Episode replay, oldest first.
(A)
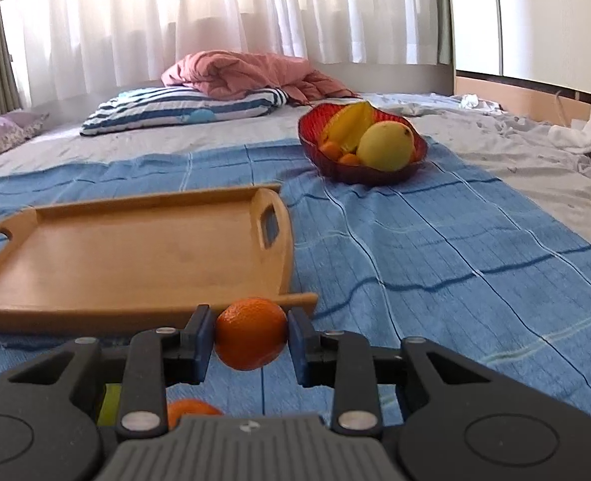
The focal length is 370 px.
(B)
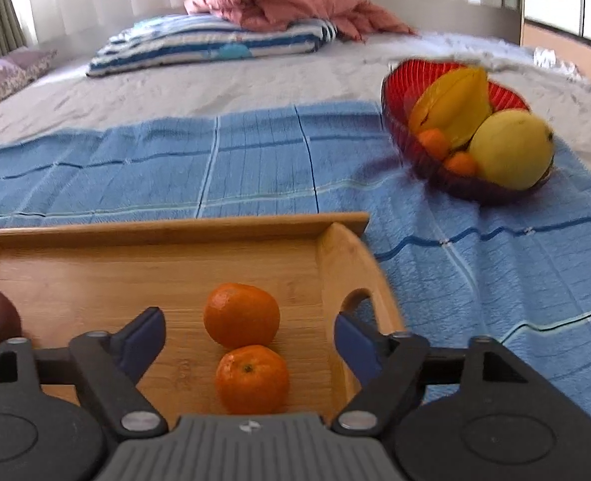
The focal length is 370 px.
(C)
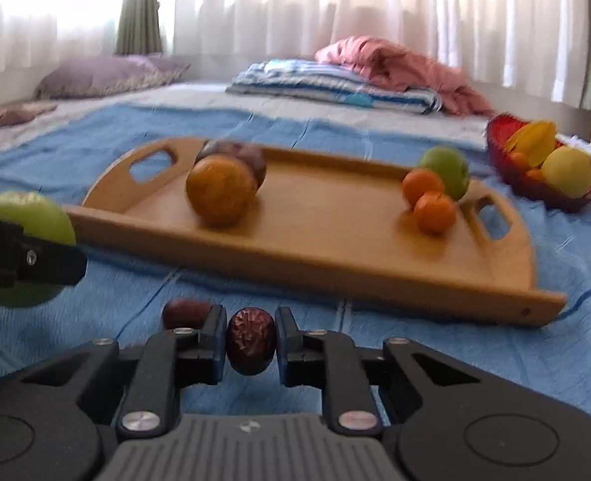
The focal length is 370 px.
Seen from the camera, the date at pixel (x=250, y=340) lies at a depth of 12 cm.
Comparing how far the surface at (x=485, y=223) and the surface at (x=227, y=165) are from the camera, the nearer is the surface at (x=227, y=165).
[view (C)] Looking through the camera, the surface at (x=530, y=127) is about 50 cm away.
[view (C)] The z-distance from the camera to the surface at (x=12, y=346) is 15 cm.
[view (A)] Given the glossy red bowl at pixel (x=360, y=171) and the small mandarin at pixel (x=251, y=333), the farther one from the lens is the glossy red bowl.
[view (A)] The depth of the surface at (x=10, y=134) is 120 cm.
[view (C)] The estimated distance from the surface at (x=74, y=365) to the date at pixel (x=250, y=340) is 6 cm.
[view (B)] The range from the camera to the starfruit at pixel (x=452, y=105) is 36 cm.
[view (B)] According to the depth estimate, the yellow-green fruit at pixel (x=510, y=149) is 30 cm from the camera.
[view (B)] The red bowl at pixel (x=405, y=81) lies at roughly 40 cm from the camera.
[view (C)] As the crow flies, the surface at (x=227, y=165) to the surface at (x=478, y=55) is 167 cm.
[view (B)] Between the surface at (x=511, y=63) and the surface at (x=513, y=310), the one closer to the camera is the surface at (x=513, y=310).
